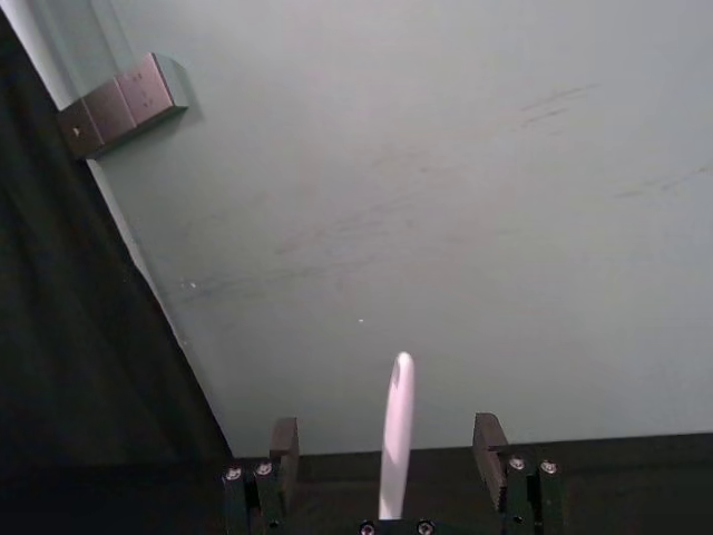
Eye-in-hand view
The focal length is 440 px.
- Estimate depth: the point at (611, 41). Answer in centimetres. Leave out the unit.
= 53.2
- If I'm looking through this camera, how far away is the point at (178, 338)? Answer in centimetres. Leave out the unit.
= 93.5
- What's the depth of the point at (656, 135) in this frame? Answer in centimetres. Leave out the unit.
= 54.6
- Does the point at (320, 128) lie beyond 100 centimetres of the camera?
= Nope
